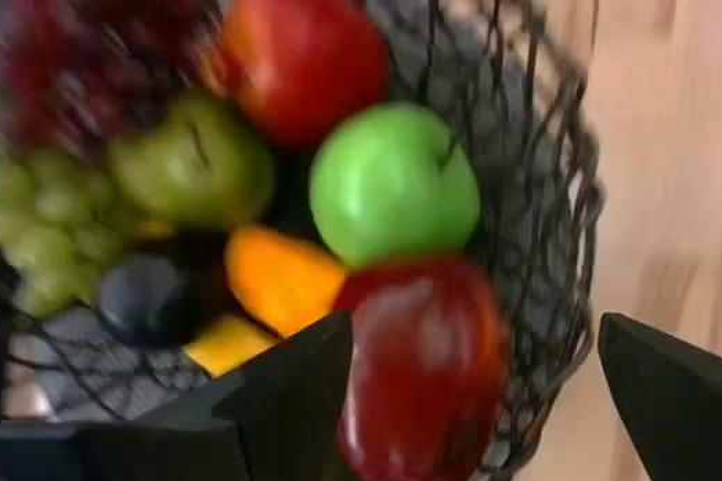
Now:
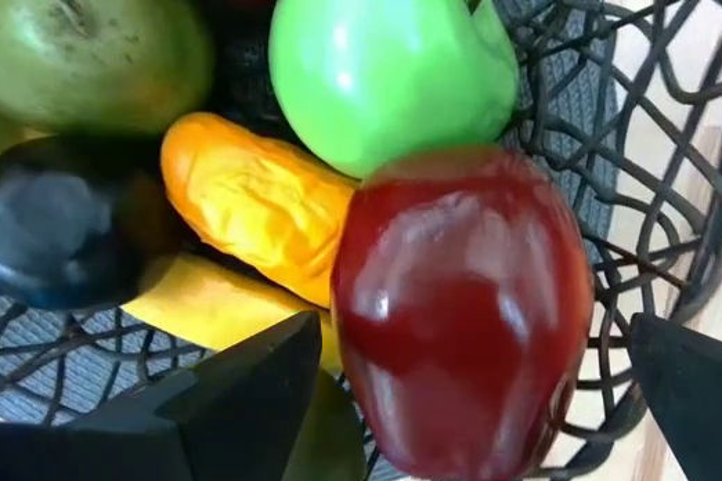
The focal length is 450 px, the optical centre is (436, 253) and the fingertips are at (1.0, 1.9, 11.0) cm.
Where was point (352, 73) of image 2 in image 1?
[357, 202]
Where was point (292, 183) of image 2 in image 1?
[307, 273]
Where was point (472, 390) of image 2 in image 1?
[409, 413]
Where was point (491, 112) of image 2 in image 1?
[451, 231]
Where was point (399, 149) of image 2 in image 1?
[381, 253]
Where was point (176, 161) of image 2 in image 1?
[234, 256]
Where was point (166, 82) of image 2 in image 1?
[242, 199]
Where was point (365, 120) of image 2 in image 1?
[362, 231]
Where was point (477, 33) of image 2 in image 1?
[443, 181]
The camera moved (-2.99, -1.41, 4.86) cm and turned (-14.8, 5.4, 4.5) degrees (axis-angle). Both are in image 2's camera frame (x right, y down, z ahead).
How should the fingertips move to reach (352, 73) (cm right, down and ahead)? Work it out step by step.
In image 1: (357, 202)
Lens distortion: small
Corrected for the turn = (357, 202) rotated by (14.8, -5.4, -4.5) degrees = (297, 84)
Parallax in x = 297 - 352 = -55 px
Pixels from centre = 297 - 436 = -139 px
Depth = (focal length * move right - pixels from centre * move ahead) / parallax = (450 * (-2.99) - (-139) * 4.86) / (-55) = (-1345.5 - (-675.54)) / (-55) = -669.96 / (-55) = 12.2 cm
Right of the camera = (x - centre x) * depth / focal length = (352 - 436) * 12.2 / 450 = -2.3 cm
Down from the camera = (y - centre y) * depth / focal length = (73 - 253) * 12.2 / 450 = -4.9 cm
From the fingertips = (right, down, depth) - fingertips = (-2.3, -4.9, 12.2) - (1.0, 1.9, 11.0) = (-3.3, -6.8, 1.2) cm
If I closed now, would that point be between the fingertips? no
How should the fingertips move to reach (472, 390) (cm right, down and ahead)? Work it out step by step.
In image 1: (409, 413)
Lens distortion: small
Corrected for the turn = (409, 413) rotated by (14.8, -5.4, -4.5) degrees = (376, 295)
Parallax in x = 376 - 472 = -96 px
Pixels from centre = 376 - 436 = -60 px
Depth = (focal length * move right - pixels from centre * move ahead) / parallax = (450 * (-2.99) - (-60) * 4.86) / (-96) = (-1345.5 - (-291.6)) / (-96) = -1053.9 / (-96) = 11.0 cm
Right of the camera = (x - centre x) * depth / focal length = (472 - 436) * 11.0 / 450 = 0.9 cm
Down from the camera = (y - centre y) * depth / focal length = (390 - 253) * 11.0 / 450 = 3.3 cm
From the fingertips = (right, down, depth) - fingertips = (0.9, 3.3, 11.0) - (1.0, 1.9, 11.0) = (-0.1, 1.4, 0.0) cm
If I closed now, would that point be between the fingertips? maybe
